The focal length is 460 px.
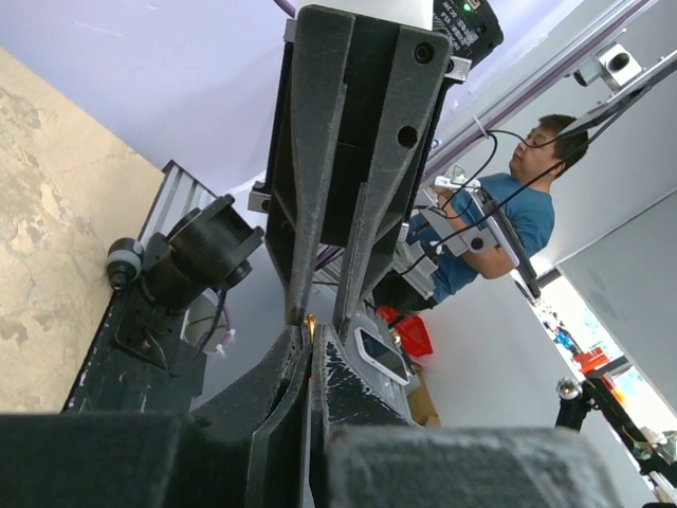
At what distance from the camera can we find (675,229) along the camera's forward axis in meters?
2.841

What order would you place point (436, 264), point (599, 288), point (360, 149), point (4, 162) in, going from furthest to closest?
point (599, 288) > point (436, 264) > point (4, 162) > point (360, 149)

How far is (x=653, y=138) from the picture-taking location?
270.0 cm

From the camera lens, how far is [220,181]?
0.779m

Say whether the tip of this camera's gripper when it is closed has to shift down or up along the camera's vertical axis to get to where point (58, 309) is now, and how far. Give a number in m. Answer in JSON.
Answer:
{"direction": "down", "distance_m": 0.027}

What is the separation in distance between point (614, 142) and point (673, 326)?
1117 mm

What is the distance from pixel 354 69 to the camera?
18.2 cm

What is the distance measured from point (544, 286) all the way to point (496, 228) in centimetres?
286.3

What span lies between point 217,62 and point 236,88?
44 millimetres

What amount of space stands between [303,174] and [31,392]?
339 mm

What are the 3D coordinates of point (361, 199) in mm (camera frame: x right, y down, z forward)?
(8, -20, 168)

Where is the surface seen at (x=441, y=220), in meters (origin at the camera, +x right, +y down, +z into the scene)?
(0.188, -0.061, 0.831)

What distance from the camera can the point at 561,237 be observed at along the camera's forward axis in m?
3.104

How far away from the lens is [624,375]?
2612 mm

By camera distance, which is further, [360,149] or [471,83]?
[471,83]

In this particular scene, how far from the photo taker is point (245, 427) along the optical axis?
6.9cm

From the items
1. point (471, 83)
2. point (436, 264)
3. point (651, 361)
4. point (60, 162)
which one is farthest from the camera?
point (651, 361)

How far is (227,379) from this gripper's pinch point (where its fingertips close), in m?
0.434

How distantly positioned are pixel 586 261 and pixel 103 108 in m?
3.187

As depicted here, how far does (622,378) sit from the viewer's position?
2610mm

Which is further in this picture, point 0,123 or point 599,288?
point 599,288

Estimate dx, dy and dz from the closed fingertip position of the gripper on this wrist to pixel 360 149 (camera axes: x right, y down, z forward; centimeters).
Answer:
(1.8, -7.0, 4.5)

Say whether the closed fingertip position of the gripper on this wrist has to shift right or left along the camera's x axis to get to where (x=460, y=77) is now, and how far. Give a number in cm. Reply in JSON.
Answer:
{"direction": "right", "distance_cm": 6.1}

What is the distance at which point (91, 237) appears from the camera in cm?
51.9

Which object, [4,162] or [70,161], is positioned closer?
[4,162]

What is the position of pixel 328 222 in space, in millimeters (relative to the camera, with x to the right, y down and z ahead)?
(-5, -15, 215)

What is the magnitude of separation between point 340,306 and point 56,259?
0.425 meters
